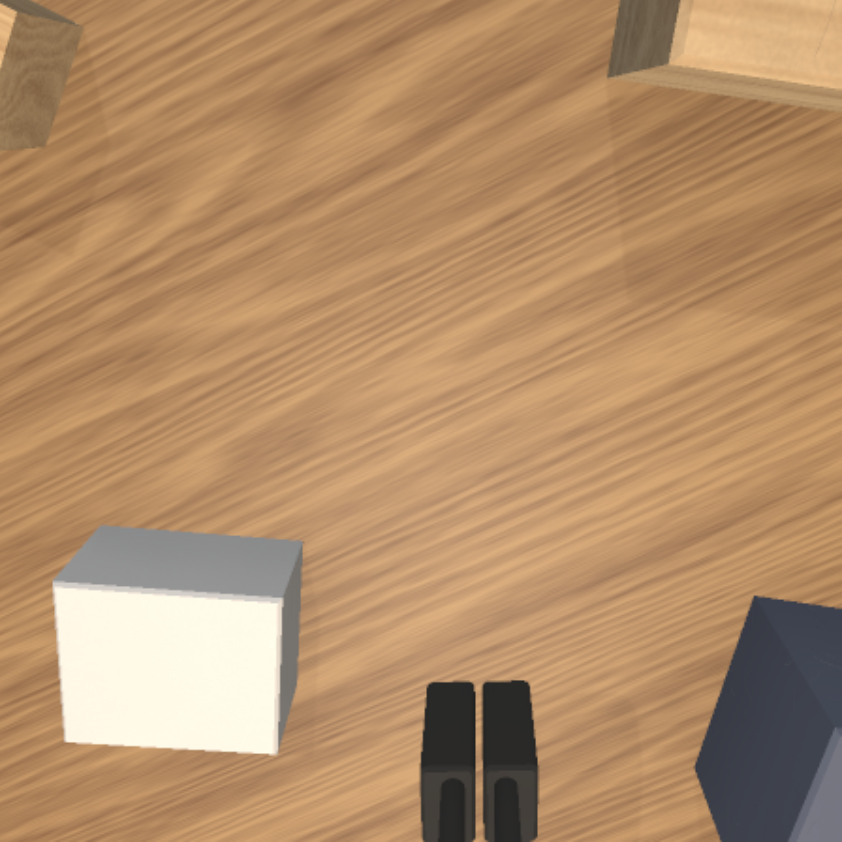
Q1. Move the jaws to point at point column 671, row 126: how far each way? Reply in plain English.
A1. Roughly 3.7 cm right and 8.6 cm up.

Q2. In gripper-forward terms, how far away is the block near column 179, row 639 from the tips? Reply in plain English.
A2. Looks like 3.6 cm.

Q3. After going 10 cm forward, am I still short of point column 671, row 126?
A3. No.

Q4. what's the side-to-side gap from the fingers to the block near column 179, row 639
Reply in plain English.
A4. Something like 5.9 cm left.

